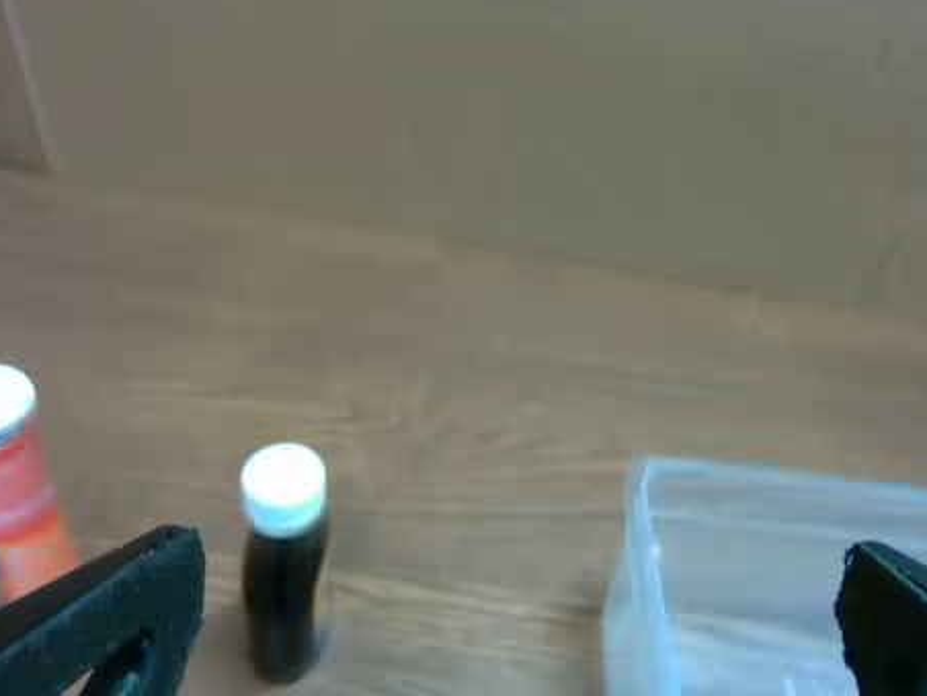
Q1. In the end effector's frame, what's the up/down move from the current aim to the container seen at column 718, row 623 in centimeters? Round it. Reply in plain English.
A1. Measured in the wrist cam image, the container seen at column 718, row 623's vertical distance from the end effector's aim line is 22 cm down.

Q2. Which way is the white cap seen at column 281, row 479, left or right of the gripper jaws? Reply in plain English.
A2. With the gripper as reference, the white cap seen at column 281, row 479 sits to the left.

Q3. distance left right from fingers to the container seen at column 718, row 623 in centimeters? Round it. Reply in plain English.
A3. I need to move sideways to line up with the container seen at column 718, row 623, and the move is 11 cm right.

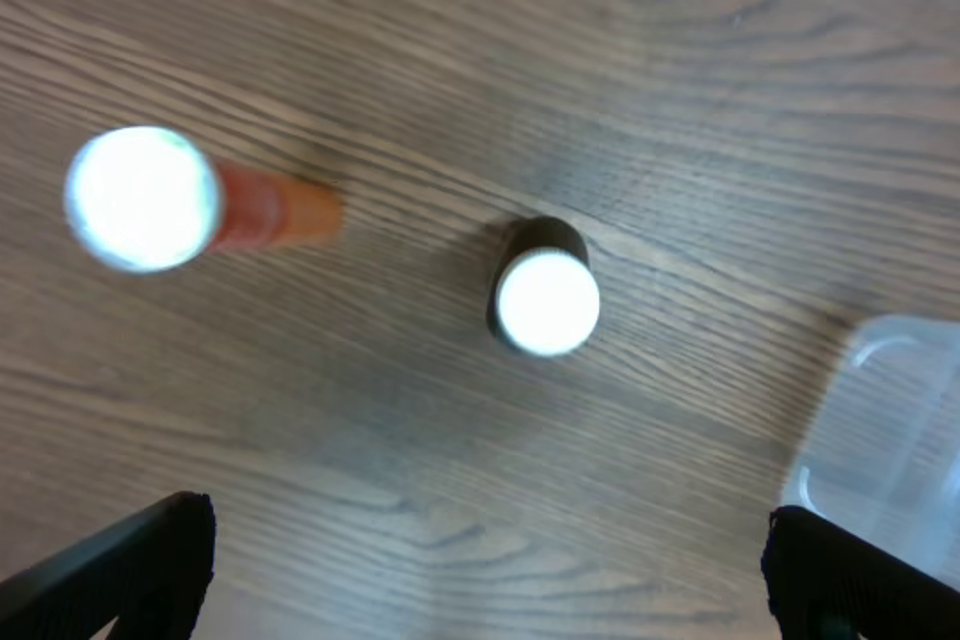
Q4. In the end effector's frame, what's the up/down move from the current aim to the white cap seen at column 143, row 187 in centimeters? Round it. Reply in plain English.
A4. Measured in the wrist cam image, the white cap seen at column 143, row 187's vertical distance from the end effector's aim line is 4 cm up.

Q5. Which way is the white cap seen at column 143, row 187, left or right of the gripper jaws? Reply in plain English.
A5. With the gripper as reference, the white cap seen at column 143, row 187 sits to the left.

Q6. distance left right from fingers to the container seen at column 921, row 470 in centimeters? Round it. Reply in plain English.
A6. I need to move sideways to line up with the container seen at column 921, row 470, and the move is 22 cm right.

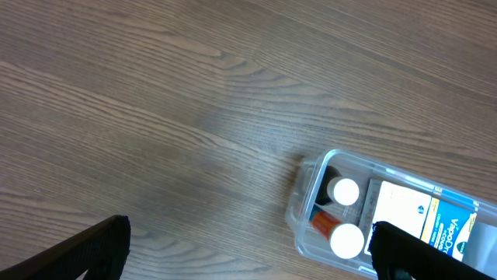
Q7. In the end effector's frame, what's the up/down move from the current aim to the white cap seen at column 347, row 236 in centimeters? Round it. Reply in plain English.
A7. Measured in the wrist cam image, the white cap seen at column 347, row 236's vertical distance from the end effector's aim line is 12 cm down.

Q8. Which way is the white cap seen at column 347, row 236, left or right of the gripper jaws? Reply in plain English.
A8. With the gripper as reference, the white cap seen at column 347, row 236 sits to the right.

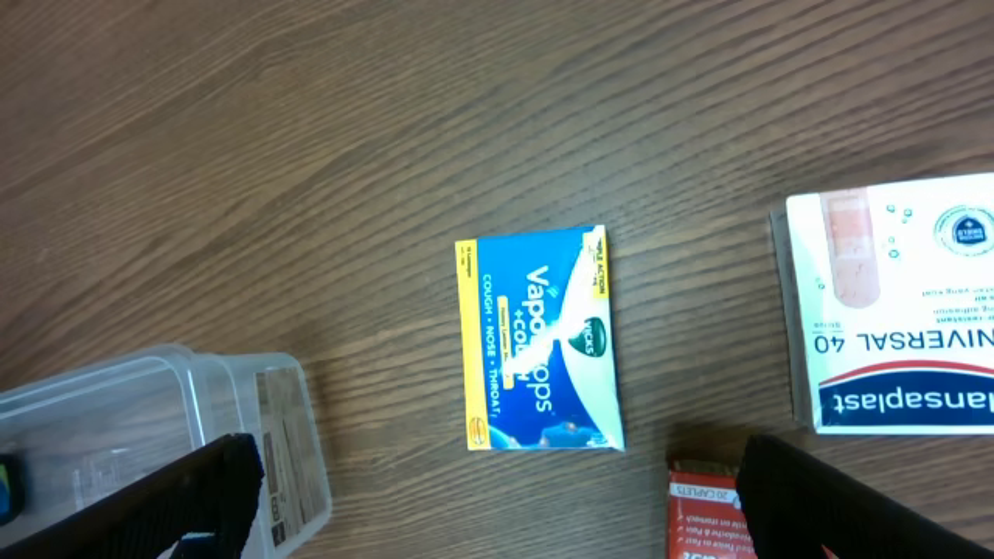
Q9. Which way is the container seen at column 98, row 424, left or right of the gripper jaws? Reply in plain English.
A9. With the gripper as reference, the container seen at column 98, row 424 sits to the left.

